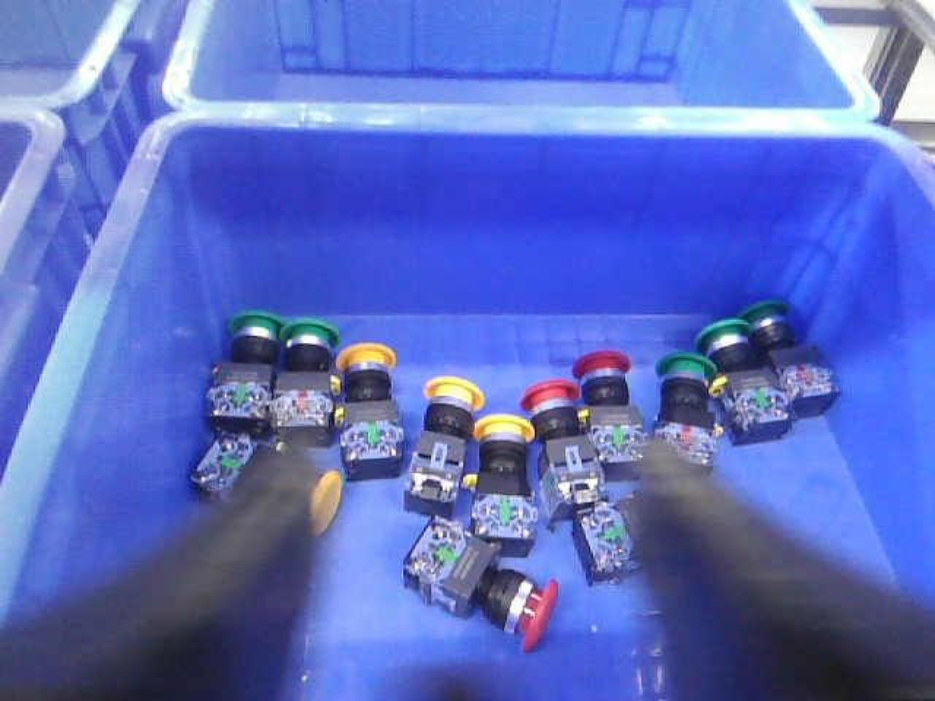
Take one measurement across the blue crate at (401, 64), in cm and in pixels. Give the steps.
Actual span ≈ 41.9 cm
Edges: (170, 66), (845, 66)
Apparent span = 845 - 170 = 675 px
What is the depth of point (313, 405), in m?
0.427
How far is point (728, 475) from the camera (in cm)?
44.7
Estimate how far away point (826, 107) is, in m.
0.467
